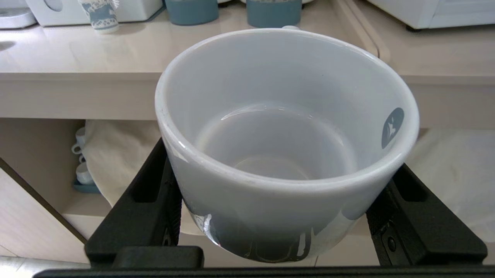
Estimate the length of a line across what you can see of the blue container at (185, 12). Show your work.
Real span: about 11.1 cm
Opposite edges: (168, 12), (218, 12)
Apparent span = 218 - 168 = 50 px
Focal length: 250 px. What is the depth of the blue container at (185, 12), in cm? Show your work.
Depth = focal length * real span / apparent span = 250 * 11.1 / 50 = 55.5 cm
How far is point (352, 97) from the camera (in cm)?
11.1
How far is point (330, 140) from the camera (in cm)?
12.6
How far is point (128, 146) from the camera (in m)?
0.744
